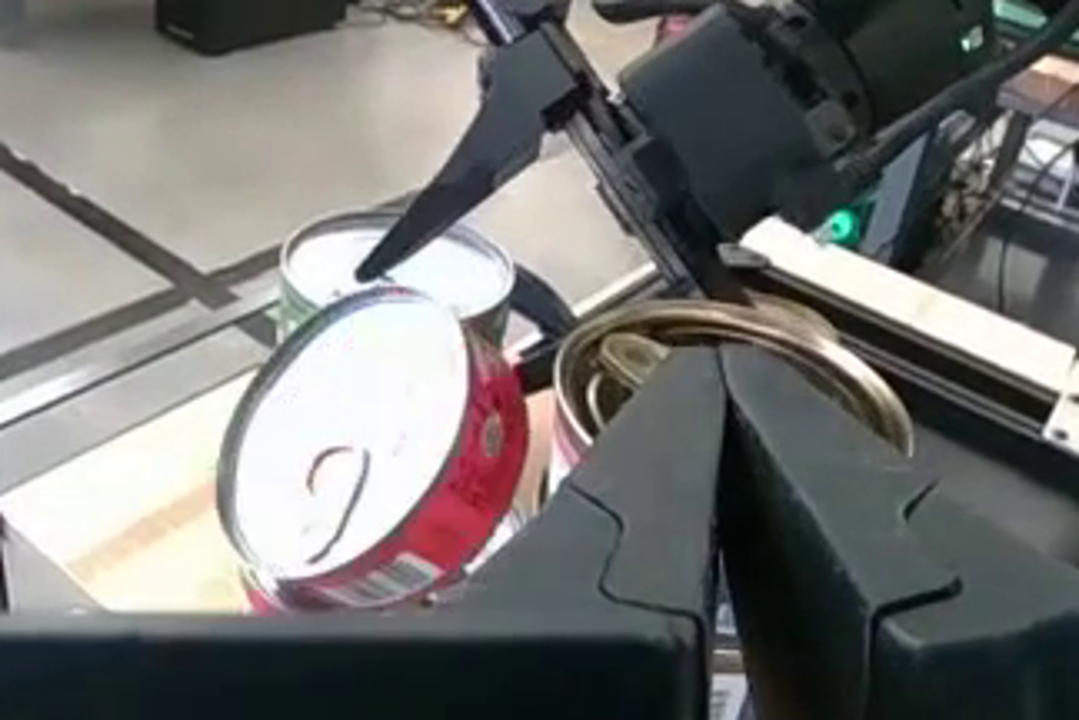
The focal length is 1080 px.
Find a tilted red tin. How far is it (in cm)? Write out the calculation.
Location: (381, 451)
Edges: (255, 586), (479, 344)
Apparent size = sqrt((479 - 255)^2 + (586 - 344)^2) = 330 px
True size ≈ 9.6 cm
Depth = focal length * true size / apparent size = 1080 * 9.6 / 330 = 31.4 cm
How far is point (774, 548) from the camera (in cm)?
7.9
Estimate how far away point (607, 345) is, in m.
0.29
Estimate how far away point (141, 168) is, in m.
2.78
